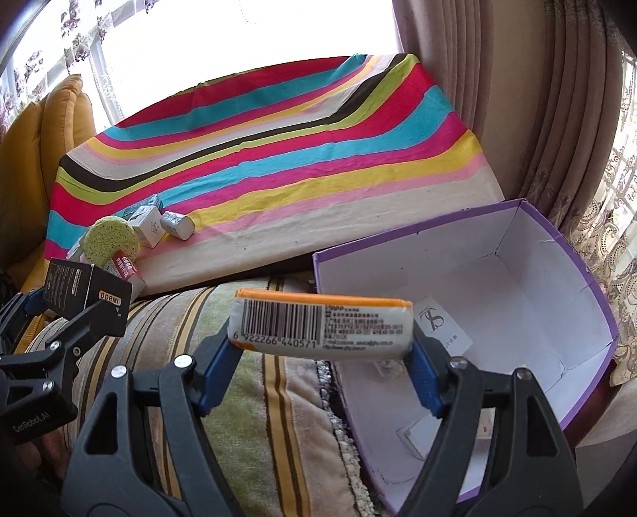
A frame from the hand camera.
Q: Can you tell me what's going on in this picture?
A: A black and blue gripper holds a white and orange package with a barcode in front of a sofa draped with a colorful striped cloth, with small items on the left and an open white bin on the right.
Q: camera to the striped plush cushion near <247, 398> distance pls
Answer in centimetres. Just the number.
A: 11.5
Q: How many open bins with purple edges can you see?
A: There is one open bin with purple edges.
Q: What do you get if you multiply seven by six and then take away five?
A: You get 37.
